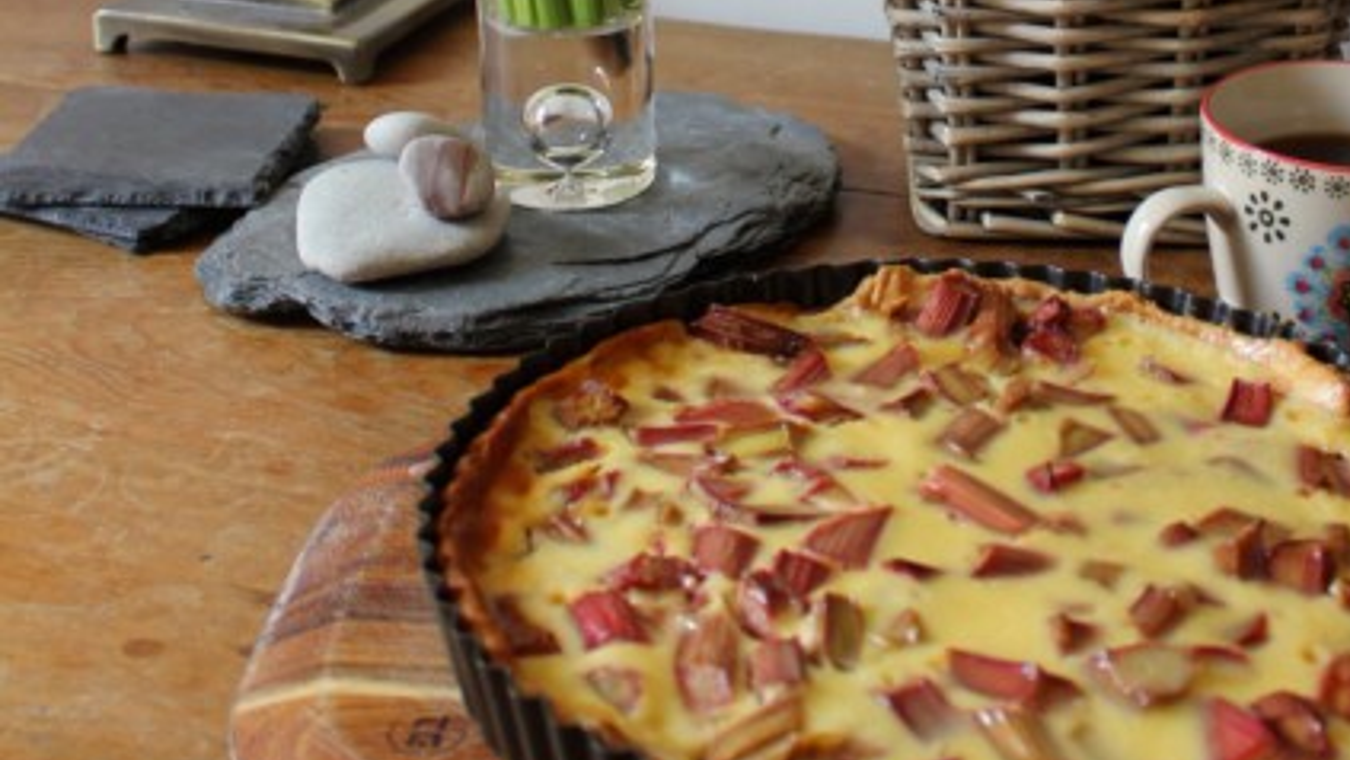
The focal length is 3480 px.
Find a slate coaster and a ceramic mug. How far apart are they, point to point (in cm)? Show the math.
Slate coaster: at (556, 253), depth ≈ 102.6 cm
Ceramic mug: at (1345, 205), depth ≈ 93.3 cm
Difference in the image plane ≈ 22.1 cm
Depth difference = 102.6 - 93.3 = 9.3 cm
Total distance = √(difference in the image plane² + depth difference²) = √(22.1² + 9.3²) = 24.0 cm
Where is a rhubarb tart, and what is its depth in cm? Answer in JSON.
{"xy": [968, 598], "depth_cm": 82.4}
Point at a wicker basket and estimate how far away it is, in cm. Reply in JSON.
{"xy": [1096, 36], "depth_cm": 101.0}
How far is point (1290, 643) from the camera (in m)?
0.81
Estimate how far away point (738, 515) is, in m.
0.85
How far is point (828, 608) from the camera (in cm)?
81.7
